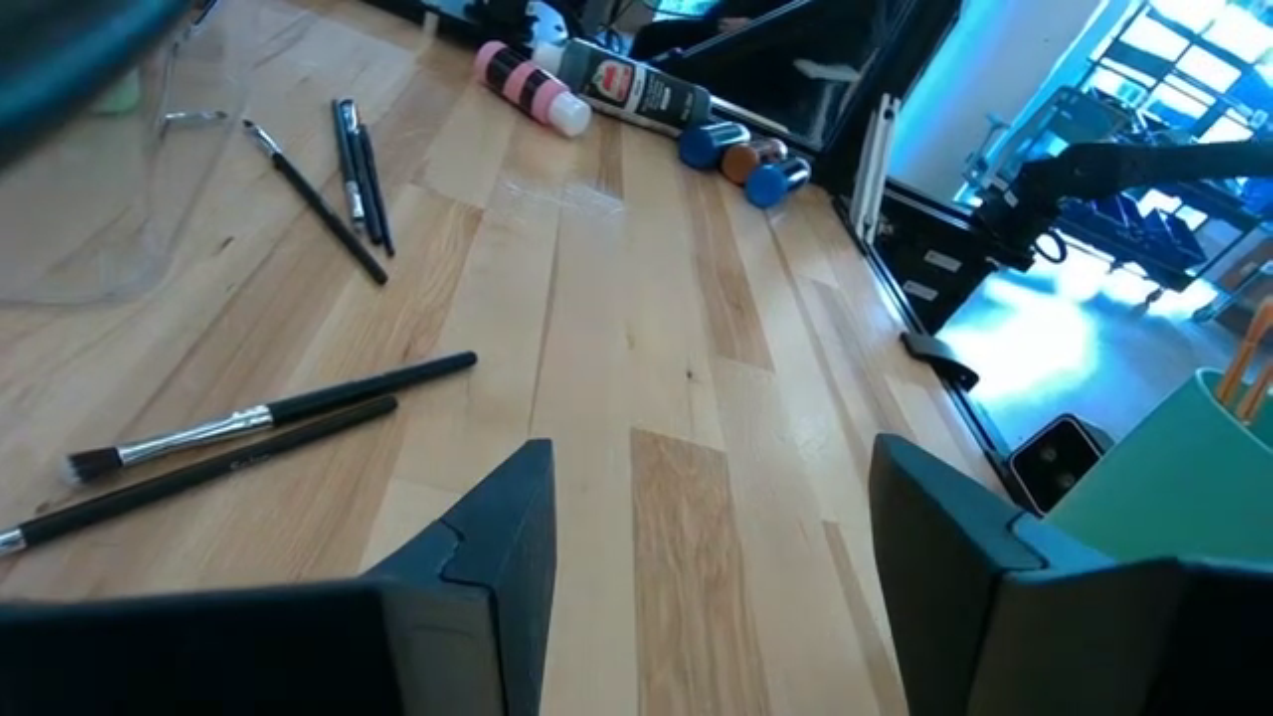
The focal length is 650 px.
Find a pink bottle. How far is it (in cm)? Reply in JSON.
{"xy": [506, 70], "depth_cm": 50.0}
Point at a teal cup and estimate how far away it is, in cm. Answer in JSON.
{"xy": [1174, 498], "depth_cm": 19.6}
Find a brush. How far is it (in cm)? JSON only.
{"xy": [94, 464], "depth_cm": 17.2}
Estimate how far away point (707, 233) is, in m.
0.472
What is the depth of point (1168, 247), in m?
4.250
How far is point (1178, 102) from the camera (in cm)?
362.5
